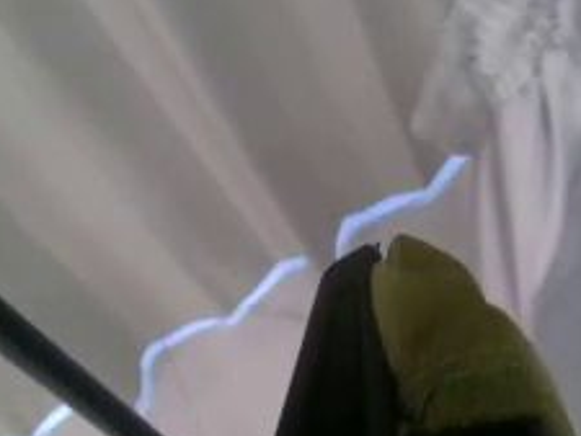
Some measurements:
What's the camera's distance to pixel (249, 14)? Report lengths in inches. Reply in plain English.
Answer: The camera sees pixel (249, 14) at a depth of 44.0 inches.
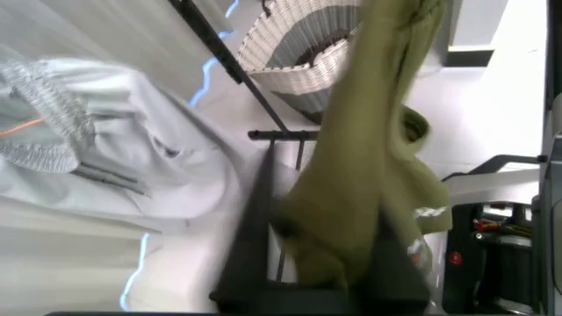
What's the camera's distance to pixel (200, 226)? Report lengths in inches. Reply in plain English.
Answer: The camera sees pixel (200, 226) at a depth of 51.6 inches.
